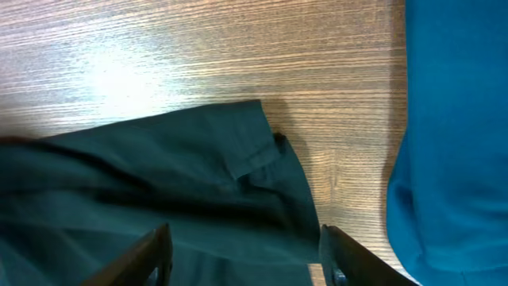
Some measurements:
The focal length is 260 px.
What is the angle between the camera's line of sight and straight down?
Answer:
18 deg
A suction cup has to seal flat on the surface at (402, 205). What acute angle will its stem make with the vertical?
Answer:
32 deg
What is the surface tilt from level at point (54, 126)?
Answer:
0 deg
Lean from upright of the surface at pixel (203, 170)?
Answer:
84 deg
